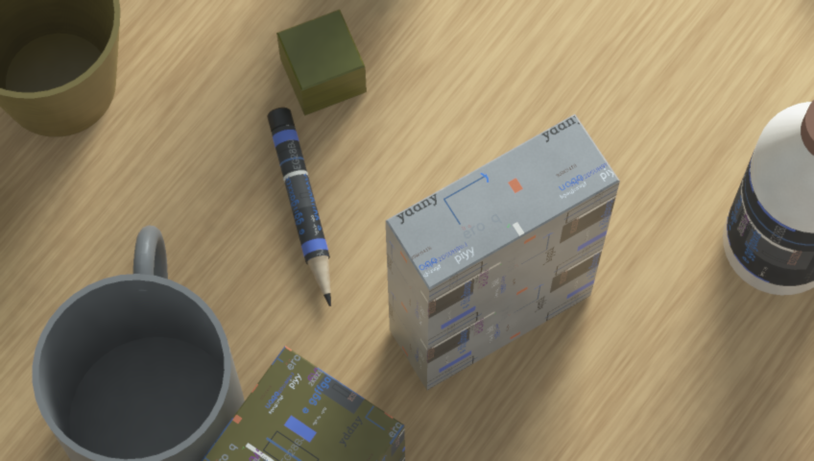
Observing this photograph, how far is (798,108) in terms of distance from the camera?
3.283ft

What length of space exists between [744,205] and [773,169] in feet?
0.171

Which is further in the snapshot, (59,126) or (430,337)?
(59,126)

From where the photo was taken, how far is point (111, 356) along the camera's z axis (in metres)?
1.084

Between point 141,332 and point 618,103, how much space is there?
0.276 m

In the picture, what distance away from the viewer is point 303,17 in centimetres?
114.9

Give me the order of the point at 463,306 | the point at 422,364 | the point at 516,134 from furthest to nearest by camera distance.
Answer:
the point at 516,134, the point at 422,364, the point at 463,306

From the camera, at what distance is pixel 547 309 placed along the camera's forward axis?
1.072m

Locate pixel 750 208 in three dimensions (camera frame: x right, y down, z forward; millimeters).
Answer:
(164, -10, 1031)

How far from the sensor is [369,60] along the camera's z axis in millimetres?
1141

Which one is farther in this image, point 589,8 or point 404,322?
point 589,8

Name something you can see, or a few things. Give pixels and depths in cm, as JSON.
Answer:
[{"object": "mug", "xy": [136, 367], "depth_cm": 108.2}, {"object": "marker", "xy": [300, 197], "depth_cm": 110.2}]

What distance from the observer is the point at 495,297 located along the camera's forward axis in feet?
3.268

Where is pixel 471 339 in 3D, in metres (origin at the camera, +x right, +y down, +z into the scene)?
(0.031, 0.052, 1.040)

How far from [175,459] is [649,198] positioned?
0.961 ft

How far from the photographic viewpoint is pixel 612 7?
3.775ft

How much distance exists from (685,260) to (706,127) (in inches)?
2.94

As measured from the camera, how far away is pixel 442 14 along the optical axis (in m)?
1.150
